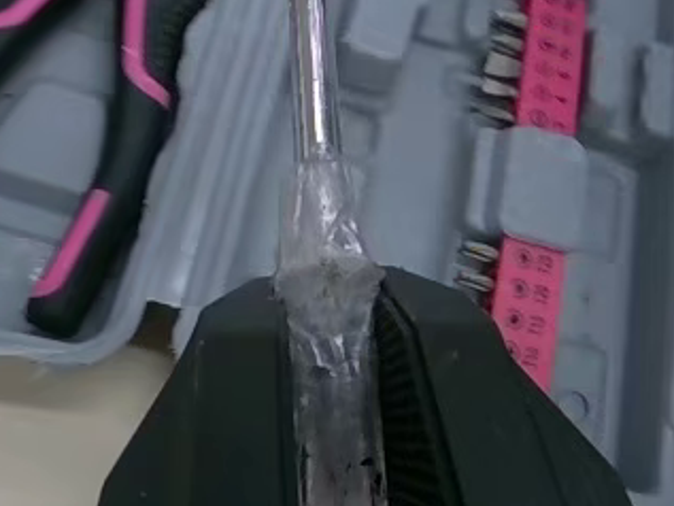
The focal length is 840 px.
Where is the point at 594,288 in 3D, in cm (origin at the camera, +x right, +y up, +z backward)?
(6.6, -0.9, -22.5)

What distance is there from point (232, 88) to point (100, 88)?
35mm

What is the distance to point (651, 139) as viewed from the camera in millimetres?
229

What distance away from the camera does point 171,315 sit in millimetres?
192

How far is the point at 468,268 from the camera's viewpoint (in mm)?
209

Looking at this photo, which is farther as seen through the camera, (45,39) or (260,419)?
(45,39)

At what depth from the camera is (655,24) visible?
255 mm

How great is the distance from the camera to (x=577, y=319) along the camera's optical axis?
0.723ft

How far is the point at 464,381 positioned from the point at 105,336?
118 mm

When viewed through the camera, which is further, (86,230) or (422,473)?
(86,230)

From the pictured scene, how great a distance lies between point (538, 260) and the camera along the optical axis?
20.6 centimetres

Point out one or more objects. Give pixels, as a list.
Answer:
- small clear-handled screwdriver (311, 41)

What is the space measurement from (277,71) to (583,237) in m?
0.093

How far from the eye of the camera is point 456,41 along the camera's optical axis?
0.237m

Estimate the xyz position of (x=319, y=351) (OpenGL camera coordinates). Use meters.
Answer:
(-0.002, -0.010, -0.089)

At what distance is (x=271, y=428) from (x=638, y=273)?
0.592ft

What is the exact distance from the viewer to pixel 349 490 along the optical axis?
0.086 metres

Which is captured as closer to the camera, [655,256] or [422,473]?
[422,473]
